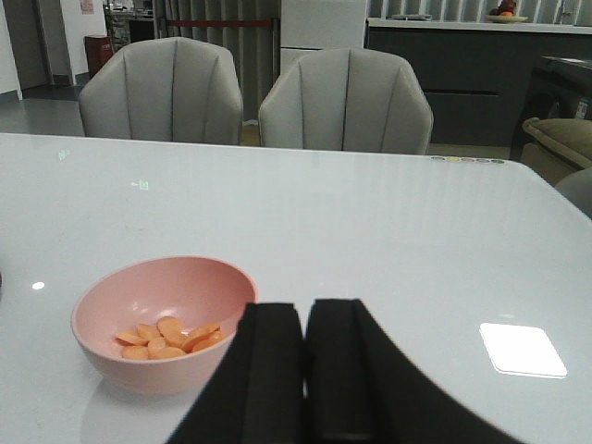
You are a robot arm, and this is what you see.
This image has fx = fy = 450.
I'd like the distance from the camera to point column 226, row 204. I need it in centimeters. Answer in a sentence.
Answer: Point column 226, row 204 has a depth from the camera of 65.3 centimeters.
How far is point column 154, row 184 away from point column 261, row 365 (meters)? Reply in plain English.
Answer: Straight-line distance, point column 154, row 184 to point column 261, row 365: 0.673 meters.
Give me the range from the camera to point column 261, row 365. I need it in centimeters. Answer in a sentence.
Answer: Point column 261, row 365 has a depth from the camera of 8.8 centimeters.
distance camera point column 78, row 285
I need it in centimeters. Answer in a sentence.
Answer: The camera is separated from point column 78, row 285 by 46.1 centimeters.
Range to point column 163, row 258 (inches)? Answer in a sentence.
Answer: The distance from the camera to point column 163, row 258 is 15.7 inches.
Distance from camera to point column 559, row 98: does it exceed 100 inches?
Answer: nope
